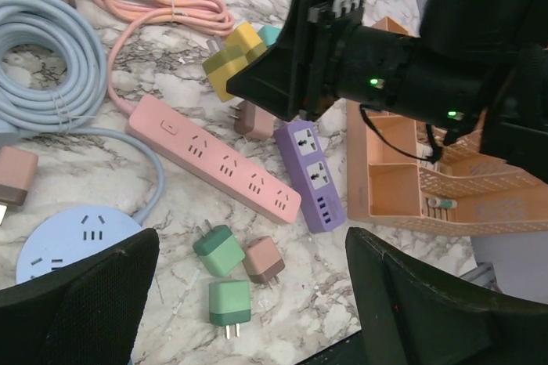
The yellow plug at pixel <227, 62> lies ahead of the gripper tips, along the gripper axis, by 22.0 centimetres.
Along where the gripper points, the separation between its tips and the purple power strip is 25.5 centimetres.
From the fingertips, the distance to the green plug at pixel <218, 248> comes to 22.9 centimetres.
